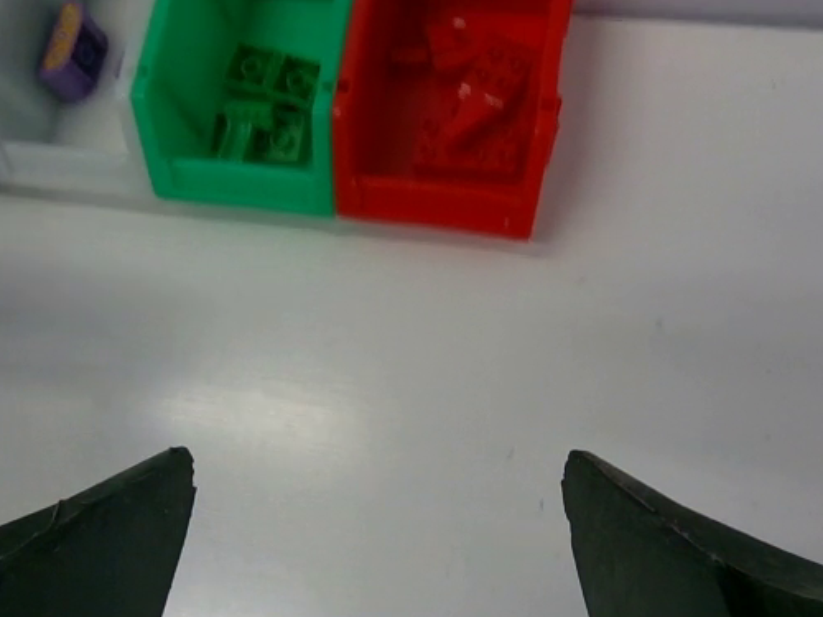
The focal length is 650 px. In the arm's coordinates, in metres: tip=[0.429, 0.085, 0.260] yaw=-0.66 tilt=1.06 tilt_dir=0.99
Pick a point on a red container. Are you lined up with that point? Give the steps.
Red container: pixel (448, 99)
Spot straight below the gripper: (450, 489)
Gap right in the picture ≈ 0.003 m
Gap up in the picture ≈ 0.250 m
Picture right, in the arm's axes = (cos(yaw), sin(yaw)) = (cos(-0.66), sin(-0.66)) = (0.790, -0.613)
Picture up, in the arm's axes = (-sin(yaw), cos(yaw)) = (0.613, 0.790)
Move = gap right × picture right + gap up × picture up = 0.003 × (0.790, -0.613) + 0.250 × (0.613, 0.790) = (0.156, 0.196) m
Target = tip + move = (0.429, 0.085) + (0.156, 0.196) = (0.585, 0.281) m
Distance to move = √(0.156² + 0.196²) = 0.251 m
Lined up (within 0.02 m)? 0.251 ≥ 0.02, so no
